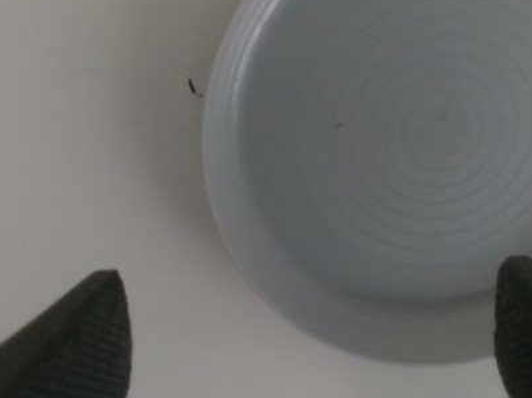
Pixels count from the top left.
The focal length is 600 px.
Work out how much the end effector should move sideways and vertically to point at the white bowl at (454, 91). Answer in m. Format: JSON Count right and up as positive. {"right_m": 0.056, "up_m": 0.014}
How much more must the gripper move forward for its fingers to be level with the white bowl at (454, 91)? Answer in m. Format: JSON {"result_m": 0.122}
